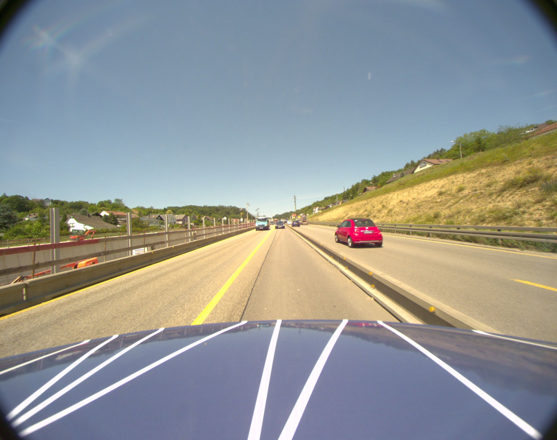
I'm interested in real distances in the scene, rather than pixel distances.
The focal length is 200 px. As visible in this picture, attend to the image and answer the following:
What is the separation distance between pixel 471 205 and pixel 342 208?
4333 centimetres

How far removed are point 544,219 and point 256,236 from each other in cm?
1957

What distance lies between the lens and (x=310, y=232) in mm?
22823

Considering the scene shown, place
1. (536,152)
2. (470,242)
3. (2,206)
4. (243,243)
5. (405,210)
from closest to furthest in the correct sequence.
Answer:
(470,242)
(243,243)
(536,152)
(405,210)
(2,206)

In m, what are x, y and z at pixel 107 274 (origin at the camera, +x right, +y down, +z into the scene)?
(-5.07, 1.53, 5.77)

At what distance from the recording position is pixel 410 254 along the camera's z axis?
8.28 meters

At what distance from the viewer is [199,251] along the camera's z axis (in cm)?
1167

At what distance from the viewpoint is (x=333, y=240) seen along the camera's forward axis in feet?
47.3

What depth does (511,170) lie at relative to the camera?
55.5ft

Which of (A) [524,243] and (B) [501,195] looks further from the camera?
(B) [501,195]

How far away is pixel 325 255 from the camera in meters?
7.76

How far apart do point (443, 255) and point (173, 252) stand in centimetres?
1182

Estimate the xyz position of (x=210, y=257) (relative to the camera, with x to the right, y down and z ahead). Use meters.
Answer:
(-3.37, 1.70, 9.54)

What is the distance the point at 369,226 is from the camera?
8.62 m

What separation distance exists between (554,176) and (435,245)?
10943 mm

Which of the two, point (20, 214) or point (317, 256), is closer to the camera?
point (317, 256)

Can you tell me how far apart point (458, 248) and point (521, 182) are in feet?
36.9

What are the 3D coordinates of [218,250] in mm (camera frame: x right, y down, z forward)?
(-3570, 1674, 11480)

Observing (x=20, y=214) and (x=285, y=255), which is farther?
(x=20, y=214)

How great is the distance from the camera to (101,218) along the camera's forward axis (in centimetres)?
7824

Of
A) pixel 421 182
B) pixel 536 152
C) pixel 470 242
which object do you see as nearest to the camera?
pixel 470 242

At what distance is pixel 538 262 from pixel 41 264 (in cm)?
4571

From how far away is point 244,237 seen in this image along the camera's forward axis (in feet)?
66.4
